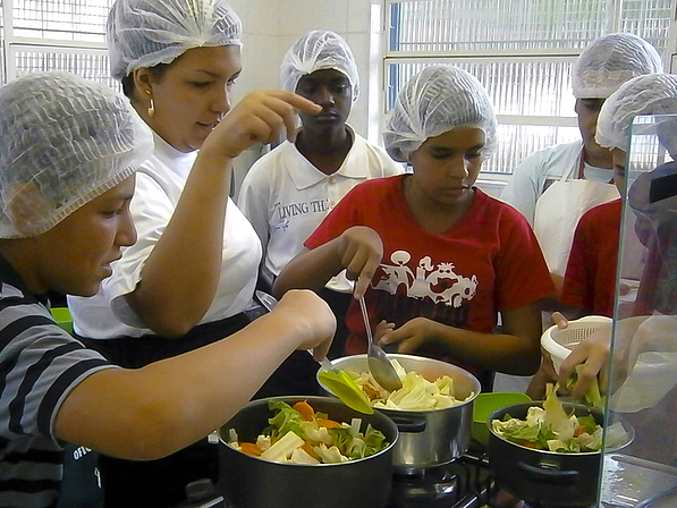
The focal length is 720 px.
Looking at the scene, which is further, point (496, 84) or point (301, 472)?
point (496, 84)

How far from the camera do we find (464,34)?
9.13 feet

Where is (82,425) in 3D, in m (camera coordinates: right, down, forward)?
(-0.23, 0.15, 0.63)

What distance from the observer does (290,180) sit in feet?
6.53

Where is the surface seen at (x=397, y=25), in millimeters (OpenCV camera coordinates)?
(241, -933, 2923)

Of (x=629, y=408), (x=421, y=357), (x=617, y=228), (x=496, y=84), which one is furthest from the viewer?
(x=496, y=84)

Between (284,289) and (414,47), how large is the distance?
181 cm

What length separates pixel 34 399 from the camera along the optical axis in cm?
63

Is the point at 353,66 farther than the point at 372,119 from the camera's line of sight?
No

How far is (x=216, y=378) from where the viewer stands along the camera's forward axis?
674mm

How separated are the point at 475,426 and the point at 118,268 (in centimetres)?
54

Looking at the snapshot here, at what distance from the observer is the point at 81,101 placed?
31.3 inches

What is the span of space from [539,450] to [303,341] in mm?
291

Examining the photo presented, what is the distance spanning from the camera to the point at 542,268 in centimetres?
130

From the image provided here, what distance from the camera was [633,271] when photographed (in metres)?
0.67

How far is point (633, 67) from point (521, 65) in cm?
100

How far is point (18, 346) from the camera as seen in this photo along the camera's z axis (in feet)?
2.14

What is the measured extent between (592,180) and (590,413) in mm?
949

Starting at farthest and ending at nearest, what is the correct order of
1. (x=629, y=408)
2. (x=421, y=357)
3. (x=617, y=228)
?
(x=617, y=228)
(x=421, y=357)
(x=629, y=408)

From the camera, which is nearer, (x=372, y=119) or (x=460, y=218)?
(x=460, y=218)

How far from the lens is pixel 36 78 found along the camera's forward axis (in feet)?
2.58

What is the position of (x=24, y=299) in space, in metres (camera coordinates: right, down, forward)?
(-0.32, 0.05, 0.72)

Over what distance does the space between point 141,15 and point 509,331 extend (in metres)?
0.84
